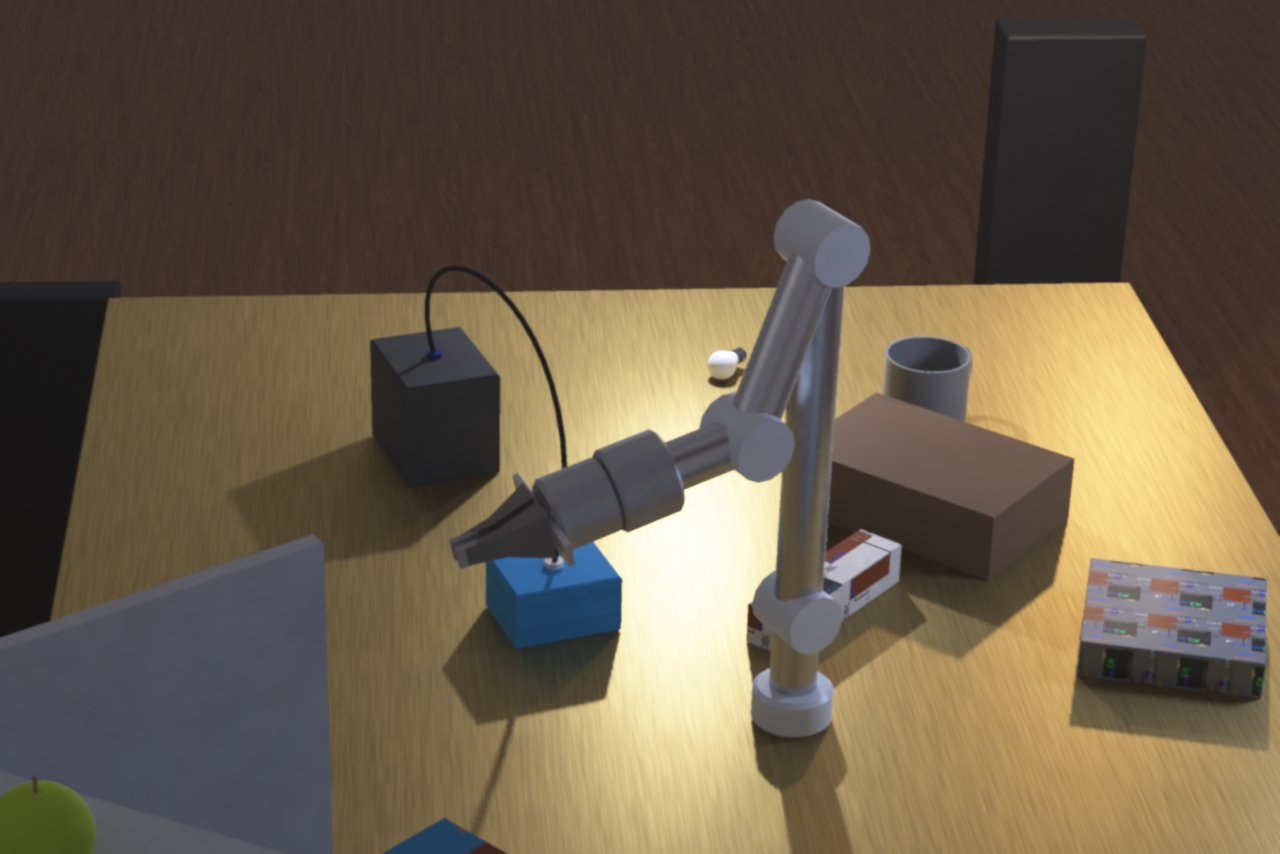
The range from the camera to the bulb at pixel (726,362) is 3.1 m.
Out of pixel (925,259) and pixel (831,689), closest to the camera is pixel (831,689).
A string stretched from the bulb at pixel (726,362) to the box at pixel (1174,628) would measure 0.7 m.
